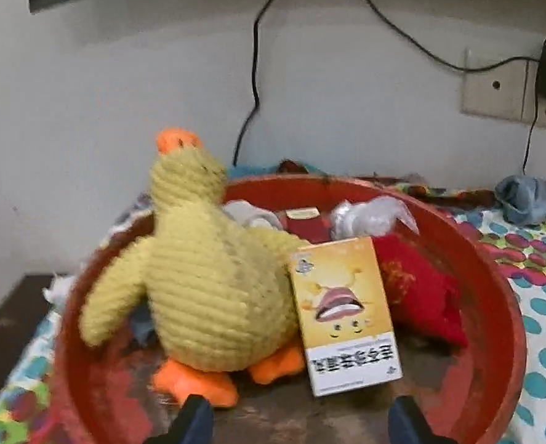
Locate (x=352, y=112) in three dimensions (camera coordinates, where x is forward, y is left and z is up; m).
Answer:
(0.455, -0.096, 0.140)

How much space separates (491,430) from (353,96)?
0.40 metres

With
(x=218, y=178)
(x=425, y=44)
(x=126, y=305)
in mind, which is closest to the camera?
(x=126, y=305)

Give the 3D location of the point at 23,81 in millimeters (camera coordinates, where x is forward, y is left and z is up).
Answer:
(483, 398, 248)

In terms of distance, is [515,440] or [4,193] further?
[4,193]

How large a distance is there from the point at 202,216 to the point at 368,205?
0.465ft

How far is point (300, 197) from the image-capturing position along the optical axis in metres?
0.38

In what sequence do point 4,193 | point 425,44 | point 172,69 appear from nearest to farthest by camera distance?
1. point 425,44
2. point 172,69
3. point 4,193

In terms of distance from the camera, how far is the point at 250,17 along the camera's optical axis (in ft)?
1.37

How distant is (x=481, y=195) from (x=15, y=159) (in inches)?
28.67

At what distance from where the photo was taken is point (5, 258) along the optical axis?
667 millimetres

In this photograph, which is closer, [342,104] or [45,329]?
[45,329]

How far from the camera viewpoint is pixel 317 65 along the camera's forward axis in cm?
43.5

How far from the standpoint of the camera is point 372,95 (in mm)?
441

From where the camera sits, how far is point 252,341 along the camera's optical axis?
195mm

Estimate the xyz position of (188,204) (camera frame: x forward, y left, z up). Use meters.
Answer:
(0.249, 0.057, 0.013)

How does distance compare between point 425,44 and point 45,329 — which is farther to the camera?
point 425,44

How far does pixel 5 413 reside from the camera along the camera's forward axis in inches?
8.18

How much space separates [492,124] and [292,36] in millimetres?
272

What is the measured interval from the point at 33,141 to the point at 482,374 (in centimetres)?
67.5

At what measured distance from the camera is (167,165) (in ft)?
0.85

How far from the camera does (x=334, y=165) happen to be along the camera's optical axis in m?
0.49

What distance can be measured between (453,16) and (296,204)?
0.30 m
